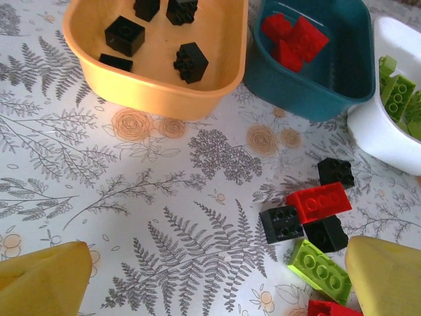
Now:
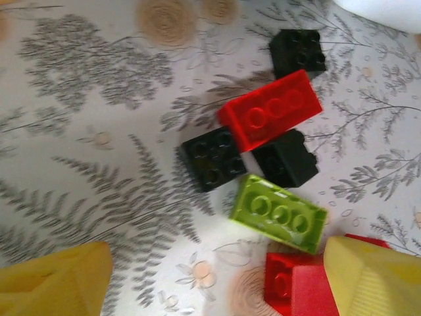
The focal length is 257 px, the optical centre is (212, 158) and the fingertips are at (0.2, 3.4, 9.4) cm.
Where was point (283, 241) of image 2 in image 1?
[323, 291]
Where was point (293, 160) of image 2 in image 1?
[334, 234]
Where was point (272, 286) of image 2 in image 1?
out of view
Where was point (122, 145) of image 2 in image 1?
[230, 203]
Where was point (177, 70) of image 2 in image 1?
[265, 168]
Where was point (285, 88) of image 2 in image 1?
[329, 191]
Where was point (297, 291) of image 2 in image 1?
out of view
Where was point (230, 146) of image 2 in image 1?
[295, 217]
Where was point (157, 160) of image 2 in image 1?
[248, 217]
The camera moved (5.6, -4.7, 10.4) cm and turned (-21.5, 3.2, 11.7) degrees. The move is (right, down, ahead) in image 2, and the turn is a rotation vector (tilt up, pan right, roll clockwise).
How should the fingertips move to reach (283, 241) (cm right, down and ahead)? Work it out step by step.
Match in image 1: (323, 291)
Lens distortion: small
Corrected for the turn = (323, 291) rotated by (21.5, -3.2, -11.7) degrees = (309, 163)
Disparity in y = 163 − 241 = -78 px
Pixels from centre = 163 − 158 = 5 px
Depth = (focal length × move down − pixels from centre × move ahead) ÷ disparity = (257 × (-4.7) − 5 × 10.4) ÷ (-78) = (-1207.9 − 52) ÷ (-78) = -1259.9 ÷ (-78) = 16.2 cm
Right of the camera = (x − centre x) × depth ÷ focal length = (283 − 212) × 16.2 ÷ 257 = 4.5 cm
Down from the camera = (y − centre y) × depth ÷ focal length = (241 − 158) × 16.2 ÷ 257 = 5.2 cm
Offset = (right, down, depth) − fingertips = (4.5, 5.2, 16.2) − (0.2, 3.4, 9.4) = (4.3, 1.8, 6.8) cm
Between the fingers? no
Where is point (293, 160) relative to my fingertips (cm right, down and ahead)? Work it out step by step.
Match in image 1: (334, 234)
Lens distortion: small
Corrected for the turn = (334, 234) rotated by (21.5, -3.2, -11.7) degrees = (317, 112)
Disparity in y = 112 − 160 = -48 px
Pixels from centre = 112 − 158 = -46 px
Depth = (focal length × move down − pixels from centre × move ahead) ÷ disparity = (257 × (-4.7) − (-46) × 10.4) ÷ (-48) = (-1207.9 − (-478.4)) ÷ (-48) = -729.5 ÷ (-48) = 15.2 cm
Right of the camera = (x − centre x) × depth ÷ focal length = (293 − 212) × 15.2 ÷ 257 = 4.8 cm
Down from the camera = (y − centre y) × depth ÷ focal length = (160 − 158) × 15.2 ÷ 257 = 0.1 cm
Offset = (right, down, depth) − fingertips = (4.8, 0.1, 15.2) − (0.2, 3.4, 9.4) = (4.6, -3.3, 5.8) cm
Between the fingers? no
